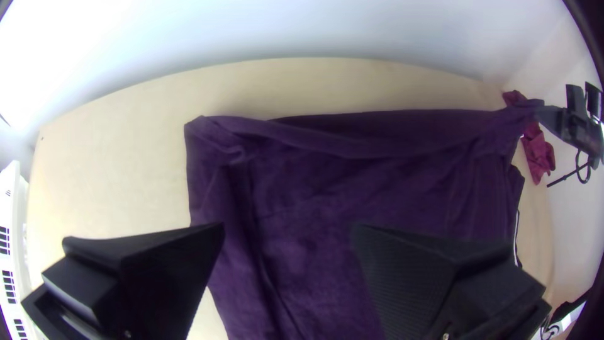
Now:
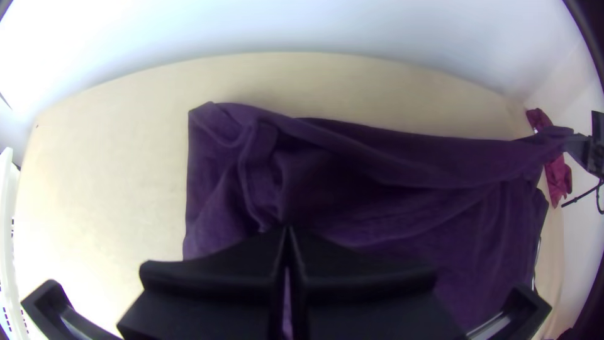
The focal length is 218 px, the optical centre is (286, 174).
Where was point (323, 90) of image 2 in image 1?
[294, 91]
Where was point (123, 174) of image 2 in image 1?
[134, 171]
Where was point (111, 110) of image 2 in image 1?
[118, 119]
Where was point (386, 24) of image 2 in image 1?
[355, 24]
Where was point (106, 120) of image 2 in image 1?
[114, 128]
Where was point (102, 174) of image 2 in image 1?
[115, 172]
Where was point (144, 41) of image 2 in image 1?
[138, 55]
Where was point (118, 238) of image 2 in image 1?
[134, 222]
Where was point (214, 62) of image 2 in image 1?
[203, 73]
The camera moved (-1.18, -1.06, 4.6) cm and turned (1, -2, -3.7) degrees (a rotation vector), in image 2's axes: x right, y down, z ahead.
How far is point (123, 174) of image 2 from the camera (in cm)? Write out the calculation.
In image 1: (134, 171)
Lens distortion: too large to triangulate
Estimated depth ≈ 15.0 cm
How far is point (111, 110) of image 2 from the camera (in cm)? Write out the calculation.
In image 1: (118, 119)
Lens distortion: too large to triangulate
Estimated depth ≈ 17.2 cm
